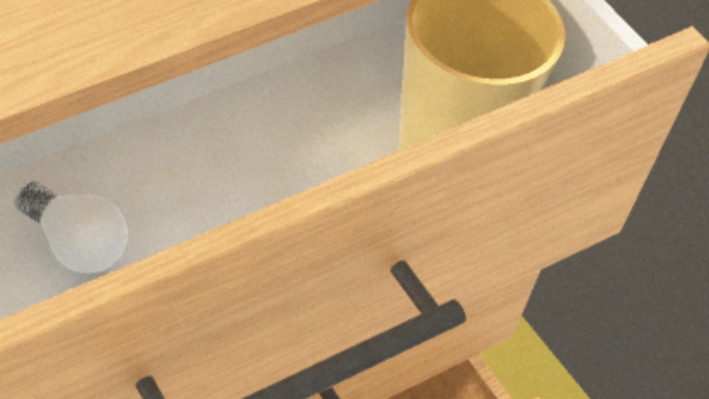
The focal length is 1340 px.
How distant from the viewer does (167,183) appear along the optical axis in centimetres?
66.7

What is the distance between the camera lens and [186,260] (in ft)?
1.573

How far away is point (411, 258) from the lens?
0.574 metres

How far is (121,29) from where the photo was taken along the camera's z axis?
1.708ft

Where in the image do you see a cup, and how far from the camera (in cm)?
(476,43), 67.0 cm

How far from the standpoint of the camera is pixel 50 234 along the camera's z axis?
2.005ft

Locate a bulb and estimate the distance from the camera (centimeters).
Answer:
(75, 227), 60.2 centimeters

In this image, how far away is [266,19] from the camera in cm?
53.3
